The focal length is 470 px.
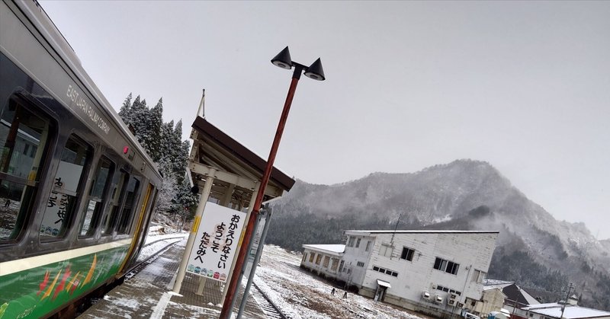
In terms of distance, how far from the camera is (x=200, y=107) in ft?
36.0

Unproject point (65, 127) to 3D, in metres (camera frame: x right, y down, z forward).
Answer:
(-2.04, -0.27, 4.01)

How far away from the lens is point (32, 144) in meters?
3.54

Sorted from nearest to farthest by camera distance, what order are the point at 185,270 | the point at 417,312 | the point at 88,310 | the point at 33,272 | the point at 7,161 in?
1. the point at 7,161
2. the point at 33,272
3. the point at 88,310
4. the point at 185,270
5. the point at 417,312

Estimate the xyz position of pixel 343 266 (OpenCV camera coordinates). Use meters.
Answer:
(3.53, 9.86, 43.09)

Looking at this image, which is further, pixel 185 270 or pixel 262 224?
pixel 185 270

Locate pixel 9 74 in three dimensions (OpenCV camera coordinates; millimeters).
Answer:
(-1811, -523, 2881)

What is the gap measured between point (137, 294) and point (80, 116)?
7264 millimetres

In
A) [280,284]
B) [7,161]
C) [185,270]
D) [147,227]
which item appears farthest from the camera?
[280,284]

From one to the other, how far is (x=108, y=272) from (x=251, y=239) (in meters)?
3.05

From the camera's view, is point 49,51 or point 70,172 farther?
point 70,172

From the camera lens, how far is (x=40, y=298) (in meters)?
4.67

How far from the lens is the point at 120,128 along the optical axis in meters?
6.27

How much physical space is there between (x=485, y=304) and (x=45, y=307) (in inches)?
1938

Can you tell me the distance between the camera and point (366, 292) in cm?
3650

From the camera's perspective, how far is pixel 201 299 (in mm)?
12039

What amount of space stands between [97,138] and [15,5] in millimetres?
2463

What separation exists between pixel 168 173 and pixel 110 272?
49.8 metres

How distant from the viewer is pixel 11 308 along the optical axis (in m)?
3.93

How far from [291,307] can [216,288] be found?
11.5 ft

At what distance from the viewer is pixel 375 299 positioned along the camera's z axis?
115ft

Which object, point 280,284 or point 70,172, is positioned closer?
point 70,172

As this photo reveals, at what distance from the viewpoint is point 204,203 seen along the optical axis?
11.6 metres
